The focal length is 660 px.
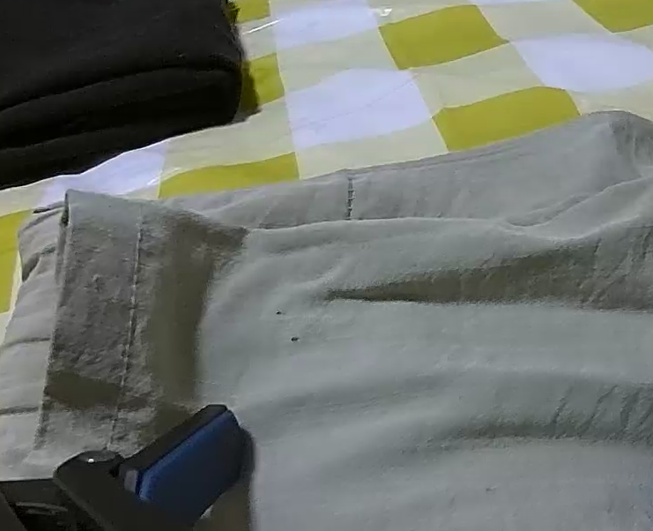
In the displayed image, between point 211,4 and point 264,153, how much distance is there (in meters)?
0.13

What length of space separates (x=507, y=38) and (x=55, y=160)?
0.22m

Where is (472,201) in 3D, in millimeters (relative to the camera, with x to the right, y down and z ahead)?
(40, -18, 179)

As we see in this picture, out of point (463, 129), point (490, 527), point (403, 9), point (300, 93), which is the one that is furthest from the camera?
point (403, 9)

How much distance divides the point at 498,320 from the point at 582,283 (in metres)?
0.02

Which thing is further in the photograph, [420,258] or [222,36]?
[222,36]

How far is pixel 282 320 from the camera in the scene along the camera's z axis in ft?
0.51

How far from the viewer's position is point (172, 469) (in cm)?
10.4

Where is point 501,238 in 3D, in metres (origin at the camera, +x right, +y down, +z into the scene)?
(0.043, -0.007, 0.159)

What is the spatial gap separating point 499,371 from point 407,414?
0.02 meters

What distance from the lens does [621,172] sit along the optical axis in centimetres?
17.4

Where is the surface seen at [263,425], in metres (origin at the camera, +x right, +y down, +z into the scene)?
(-0.014, 0.034, 0.138)

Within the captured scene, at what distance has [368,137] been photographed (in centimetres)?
25.0

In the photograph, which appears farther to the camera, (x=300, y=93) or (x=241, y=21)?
(x=241, y=21)

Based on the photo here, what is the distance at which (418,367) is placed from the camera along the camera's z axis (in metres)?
0.14

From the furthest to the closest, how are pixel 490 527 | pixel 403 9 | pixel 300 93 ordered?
pixel 403 9 > pixel 300 93 > pixel 490 527

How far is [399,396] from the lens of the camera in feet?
0.46

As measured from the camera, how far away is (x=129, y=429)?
13.7 cm

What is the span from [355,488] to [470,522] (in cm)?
2.4

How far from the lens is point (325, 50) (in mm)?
320

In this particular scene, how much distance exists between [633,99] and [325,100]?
0.425 feet

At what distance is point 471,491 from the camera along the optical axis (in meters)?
0.13

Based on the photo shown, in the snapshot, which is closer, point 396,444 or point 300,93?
point 396,444
